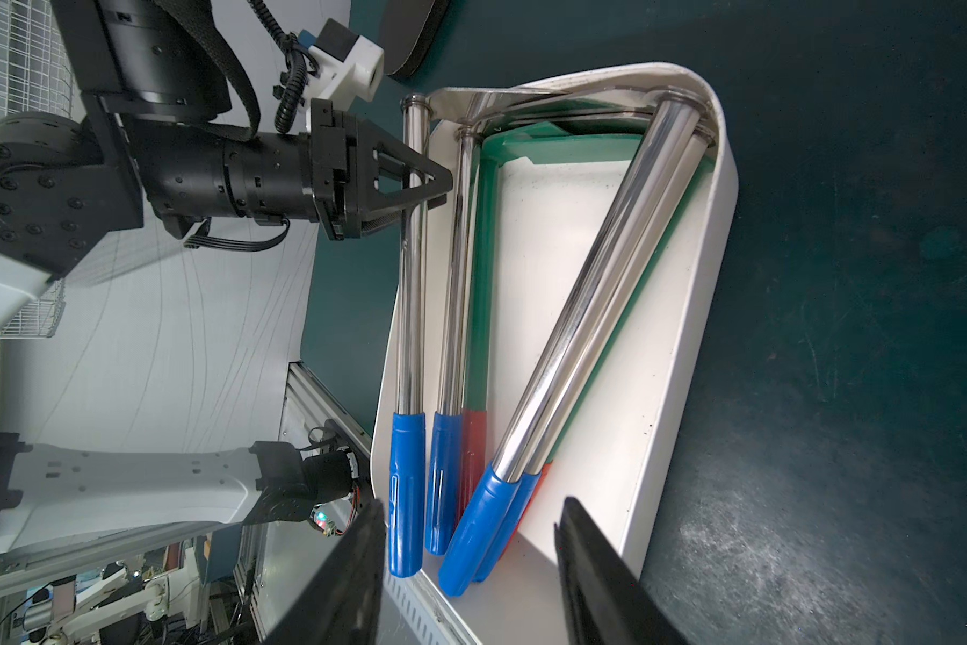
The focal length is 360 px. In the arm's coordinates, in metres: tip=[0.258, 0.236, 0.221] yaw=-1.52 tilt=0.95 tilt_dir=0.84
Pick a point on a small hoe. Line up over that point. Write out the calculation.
Small hoe: at (411, 313)
Where the gripper would land: (652, 448)
Error right in the image ≈ -0.154 m
Error up in the image ≈ 0.081 m
Image right, in the arm's axes = (cos(yaw), sin(yaw)) = (cos(-1.52), sin(-1.52)) = (0.051, -0.999)
Image up, in the arm's axes = (-sin(yaw), cos(yaw)) = (0.999, 0.051)
Move = error right · image right + error up · image up = -0.154 · (0.051, -0.999) + 0.081 · (0.999, 0.051) = (0.073, 0.158) m
Goal = tip + move = (0.258, 0.236) + (0.073, 0.158) = (0.331, 0.394) m
Distance to move = √(0.073² + 0.158²) = 0.174 m
Lined up before moving (within 0.02 m)? 0.174 ≥ 0.02, so no
